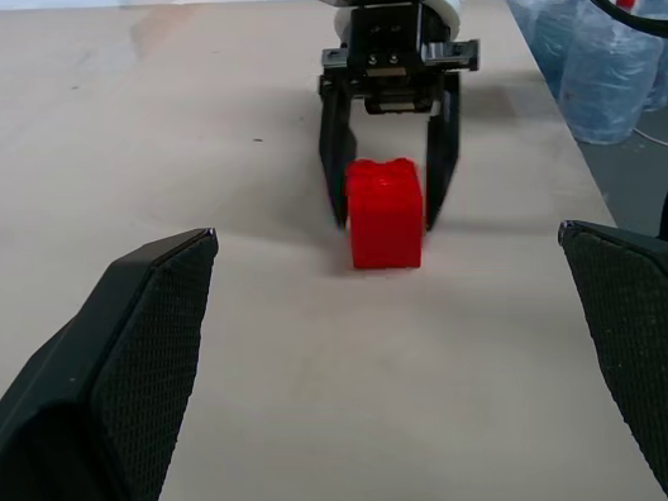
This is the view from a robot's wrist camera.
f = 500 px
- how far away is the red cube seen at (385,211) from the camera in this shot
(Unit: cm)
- 21.0 centimetres
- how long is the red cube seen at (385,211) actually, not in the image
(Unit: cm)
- 4.9 centimetres
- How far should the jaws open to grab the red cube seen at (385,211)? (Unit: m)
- 0.032 metres
